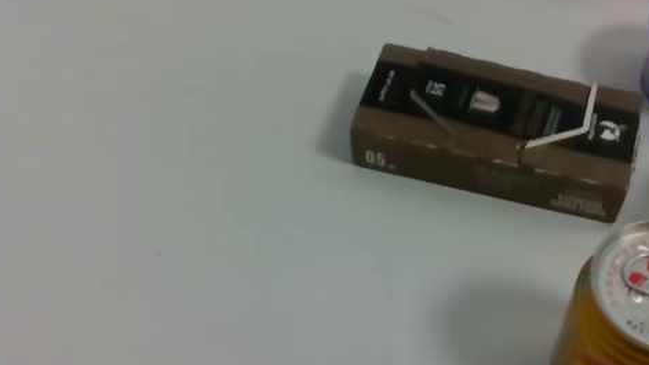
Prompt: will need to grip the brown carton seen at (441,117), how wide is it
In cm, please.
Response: around 7.6 cm

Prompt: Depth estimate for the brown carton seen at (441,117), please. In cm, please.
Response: around 47.0 cm

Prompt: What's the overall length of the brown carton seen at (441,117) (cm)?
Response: around 15.3 cm

